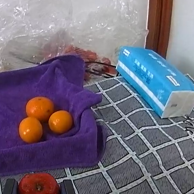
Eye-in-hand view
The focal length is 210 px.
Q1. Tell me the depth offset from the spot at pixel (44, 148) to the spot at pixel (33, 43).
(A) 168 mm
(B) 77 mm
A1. (A)

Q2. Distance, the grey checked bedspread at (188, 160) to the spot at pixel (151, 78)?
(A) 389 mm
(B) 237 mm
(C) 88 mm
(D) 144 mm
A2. (D)

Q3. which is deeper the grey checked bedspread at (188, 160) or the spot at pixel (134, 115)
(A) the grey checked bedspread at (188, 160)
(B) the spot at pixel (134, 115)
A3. (B)

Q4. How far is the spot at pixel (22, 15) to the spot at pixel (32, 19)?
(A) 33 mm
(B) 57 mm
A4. (B)

